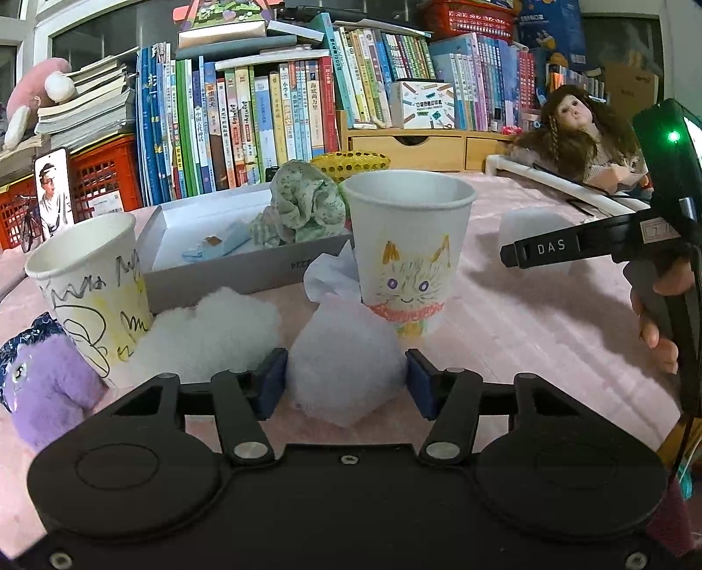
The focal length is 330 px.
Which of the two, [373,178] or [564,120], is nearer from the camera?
[373,178]

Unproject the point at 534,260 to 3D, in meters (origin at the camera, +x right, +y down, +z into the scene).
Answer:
(0.123, -0.011, 0.193)

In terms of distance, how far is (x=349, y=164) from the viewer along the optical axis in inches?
12.52

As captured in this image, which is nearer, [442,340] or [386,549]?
[386,549]

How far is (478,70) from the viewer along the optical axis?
0.550 metres

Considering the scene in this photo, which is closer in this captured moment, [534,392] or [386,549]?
[386,549]

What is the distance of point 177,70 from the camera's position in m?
0.417

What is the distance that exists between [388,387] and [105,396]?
0.547 ft

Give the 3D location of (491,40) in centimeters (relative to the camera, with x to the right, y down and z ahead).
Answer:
(31.6, -52.2, 53.6)

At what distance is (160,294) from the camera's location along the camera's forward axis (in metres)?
0.212

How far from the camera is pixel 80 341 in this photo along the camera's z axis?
132 mm

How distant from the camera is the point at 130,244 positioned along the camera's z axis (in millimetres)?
144

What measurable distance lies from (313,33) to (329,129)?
0.188m

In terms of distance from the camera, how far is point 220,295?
165mm

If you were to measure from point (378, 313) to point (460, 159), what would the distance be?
52.7 centimetres

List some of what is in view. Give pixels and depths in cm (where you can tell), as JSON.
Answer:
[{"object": "green floral scrunchie", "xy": [303, 211], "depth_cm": 26.8}, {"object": "white box", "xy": [246, 268], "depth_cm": 23.1}, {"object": "scribbled paper cup", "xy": [94, 290], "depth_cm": 12.4}, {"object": "cat cup", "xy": [408, 254], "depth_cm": 16.3}, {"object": "pink tablecloth", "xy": [527, 333], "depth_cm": 19.4}, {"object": "purple plush toy", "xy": [42, 386]}]

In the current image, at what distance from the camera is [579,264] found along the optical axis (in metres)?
0.273

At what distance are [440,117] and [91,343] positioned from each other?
643 millimetres
